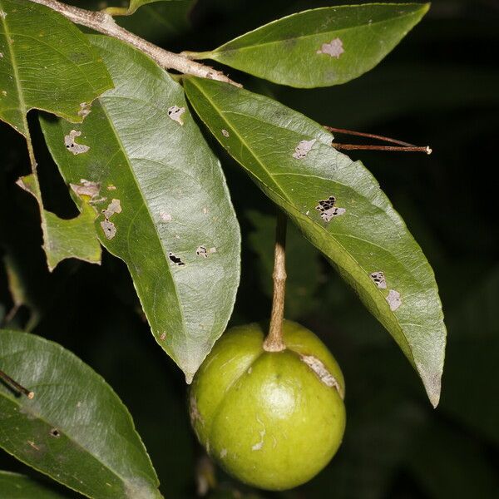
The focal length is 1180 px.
is the round green fruit @ x=269, y=406 over 0.7in wide

Yes.

How long is the green leaf @ x=159, y=201 from one end to the other, in inches? Leave out the unit.

2.5

Give the depth of the green leaf @ x=159, y=201 relative to the camera. Use inches. Leave out the unit.

9.0

From the camera, how far is the round green fruit @ x=269, y=406, in inches? Leave out the unit.

9.7

